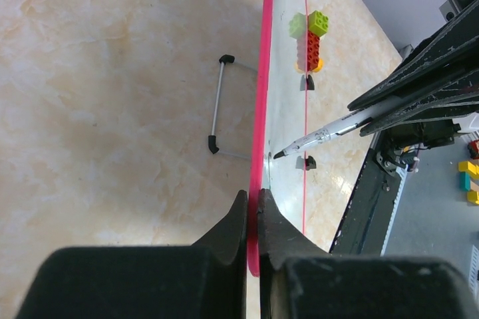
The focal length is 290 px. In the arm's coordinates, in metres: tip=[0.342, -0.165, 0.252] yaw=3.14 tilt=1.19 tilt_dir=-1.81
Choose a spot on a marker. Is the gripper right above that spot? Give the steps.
Marker: pixel (356, 119)
Going straight down, the gripper lands at: (155, 218)
Gap right in the picture ≈ 0.056 m
Gap up in the picture ≈ 0.047 m
Picture right, in the arm's axes = (cos(yaw), sin(yaw)) = (cos(3.14), sin(3.14)) = (-1.000, 0.002)
Picture up, in the arm's axes = (-sin(yaw), cos(yaw)) = (-0.002, -1.000)
Move = gap right × picture right + gap up × picture up = 0.056 × (-1.000, 0.002) + 0.047 × (-0.002, -1.000) = (-0.056, -0.047) m
Target = tip + move = (0.342, -0.165) + (-0.056, -0.047) = (0.286, -0.212) m
Length of the move = √((-0.056)² + (-0.047)²) = 0.073 m
Lined up (within 0.02 m)? 0.073 ≥ 0.02, so no
